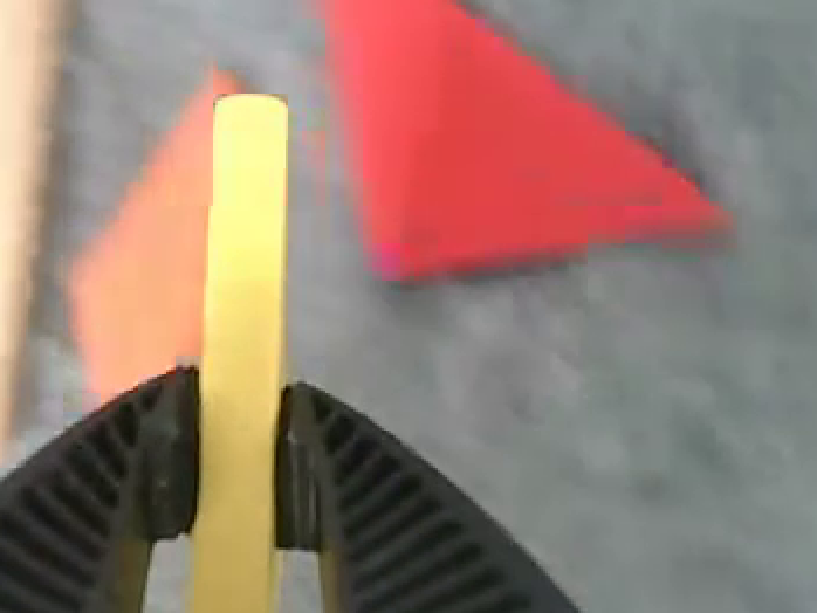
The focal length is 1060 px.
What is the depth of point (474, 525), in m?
0.102
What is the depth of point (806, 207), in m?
0.212
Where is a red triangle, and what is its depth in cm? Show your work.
Position in the image: (488, 139)
Edge pixels: (365, 247), (519, 47)
Apparent span = √((519 - 365)² + (247 - 47)²) = 252 px
Real span ≈ 4.8 cm
Distance = focal length × real span / apparent span = 1060 × 4.8 / 252 = 20.2 cm
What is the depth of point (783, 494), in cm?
22.2
